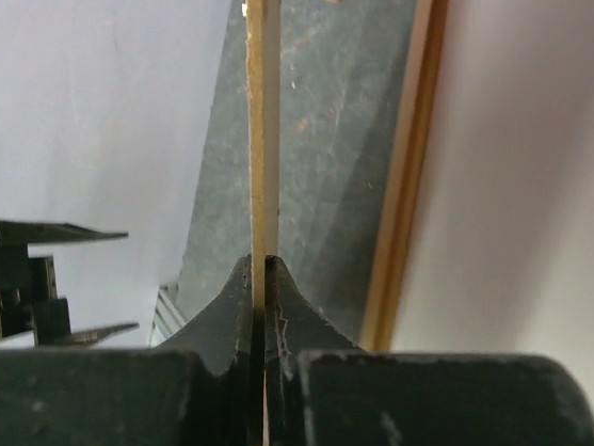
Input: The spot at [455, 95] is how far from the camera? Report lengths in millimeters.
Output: 337 millimetres
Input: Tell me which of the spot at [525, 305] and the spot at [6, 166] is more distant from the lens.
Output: the spot at [6, 166]
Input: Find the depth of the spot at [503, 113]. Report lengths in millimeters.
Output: 306 millimetres
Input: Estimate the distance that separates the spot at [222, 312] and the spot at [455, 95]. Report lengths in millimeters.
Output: 295 millimetres
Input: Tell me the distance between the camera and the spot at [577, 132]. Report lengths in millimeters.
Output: 272 millimetres
